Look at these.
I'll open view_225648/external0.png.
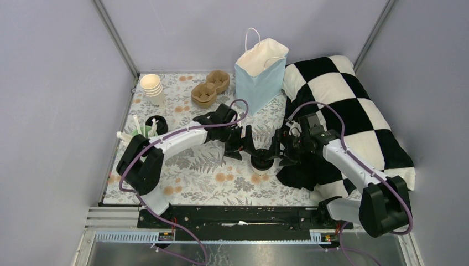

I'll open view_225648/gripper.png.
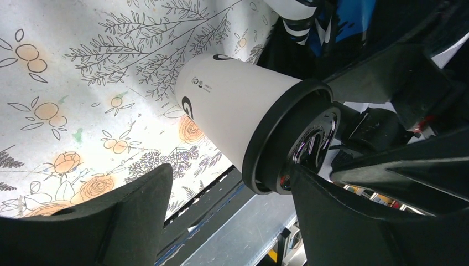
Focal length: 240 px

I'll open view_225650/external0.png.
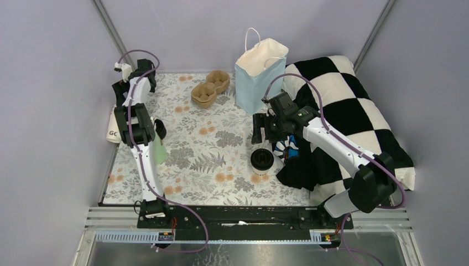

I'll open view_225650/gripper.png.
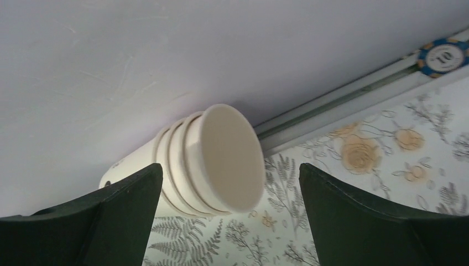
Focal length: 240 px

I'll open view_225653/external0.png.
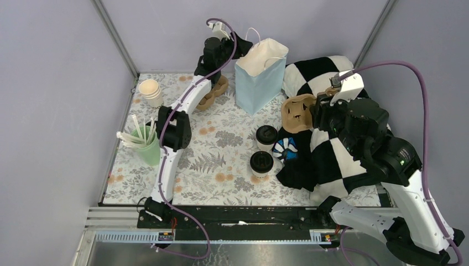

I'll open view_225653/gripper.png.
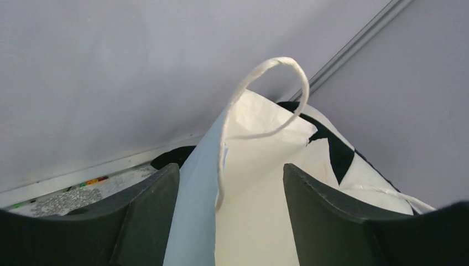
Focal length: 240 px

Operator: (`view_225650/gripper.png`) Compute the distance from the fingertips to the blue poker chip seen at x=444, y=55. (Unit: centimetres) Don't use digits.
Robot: twenty-three centimetres
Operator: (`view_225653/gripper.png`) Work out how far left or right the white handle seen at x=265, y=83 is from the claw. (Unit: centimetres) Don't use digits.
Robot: seven centimetres right
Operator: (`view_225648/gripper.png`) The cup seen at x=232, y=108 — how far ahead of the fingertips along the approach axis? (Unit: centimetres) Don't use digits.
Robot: three centimetres
